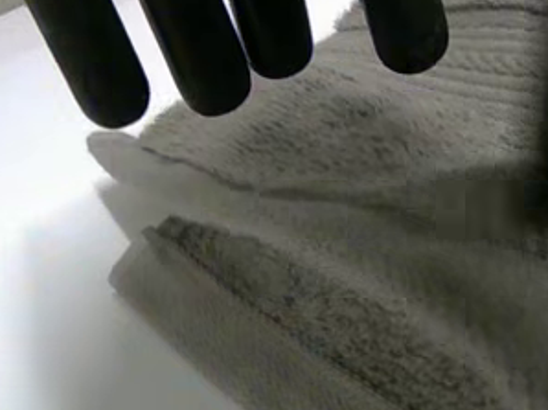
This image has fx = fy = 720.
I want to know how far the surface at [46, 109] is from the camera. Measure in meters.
I'd say 0.374 meters.
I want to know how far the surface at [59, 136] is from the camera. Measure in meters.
I'd say 0.339 meters.
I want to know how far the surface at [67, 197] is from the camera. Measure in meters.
I'd say 0.289 meters.
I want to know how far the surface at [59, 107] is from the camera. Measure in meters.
I'd say 0.371 meters.
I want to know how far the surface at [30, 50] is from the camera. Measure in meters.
I'd say 0.477 meters.
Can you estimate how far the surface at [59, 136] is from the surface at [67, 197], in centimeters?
They're about 6.0 centimeters apart.
